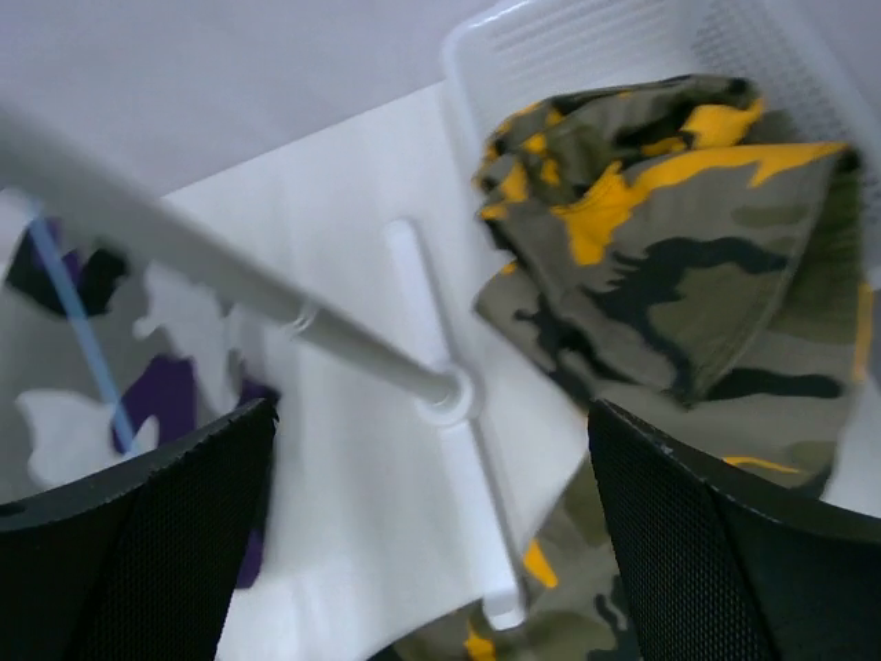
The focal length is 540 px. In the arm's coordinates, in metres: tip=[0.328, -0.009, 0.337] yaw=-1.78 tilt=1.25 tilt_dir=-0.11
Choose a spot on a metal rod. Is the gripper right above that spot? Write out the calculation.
Metal rod: at (37, 164)
Going straight down, the gripper lands at: (544, 497)
Offset right in the image ≈ -0.089 m
Offset up in the image ≈ 0.057 m
Image right, in the arm's axes = (cos(yaw), sin(yaw)) = (cos(-1.78), sin(-1.78)) = (-0.208, -0.978)
Image up, in the arm's axes = (-sin(yaw), cos(yaw)) = (0.978, -0.208)
Move = offset right × image right + offset up × image up = -0.089 × (-0.208, -0.978) + 0.057 × (0.978, -0.208) = (0.074, 0.075) m
New position = tip + move = (0.328, -0.009) + (0.074, 0.075) = (0.402, 0.066) m
Distance to move = √(0.074² + 0.075²) = 0.105 m
Lined up (within 0.02 m)? 0.105 ≥ 0.02, so no
